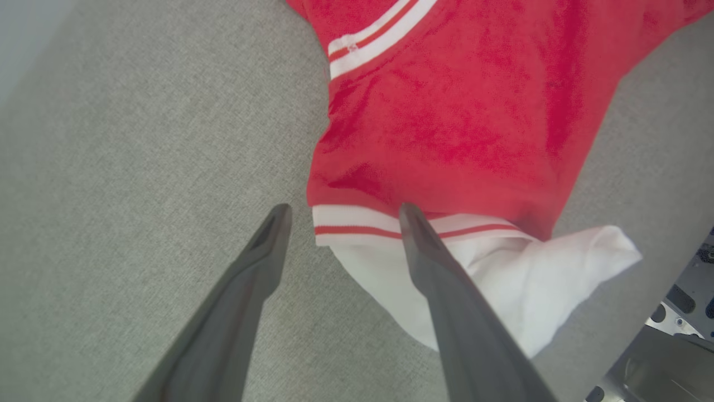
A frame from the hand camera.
(1) pixel [371, 235] or the garment @ [457, 111] nearer to camera
Solution: Pixel [371, 235].
(2) Tell me how much more distant pixel [88, 84] is than pixel [383, 178].
Solution: 0.059 meters.
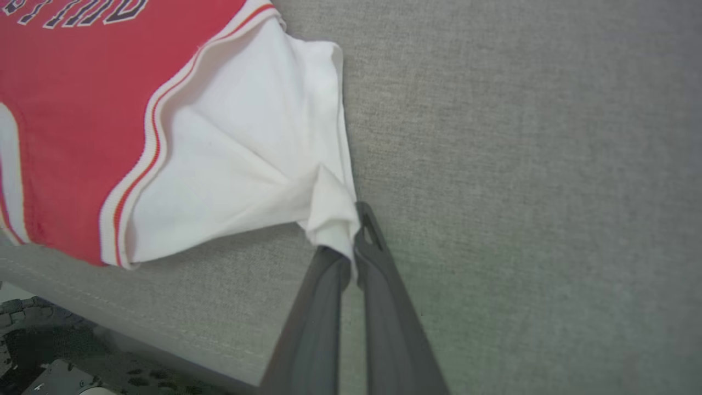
(3) pixel [173, 258] or pixel [425, 302] nearer to camera
Solution: Pixel [425, 302].
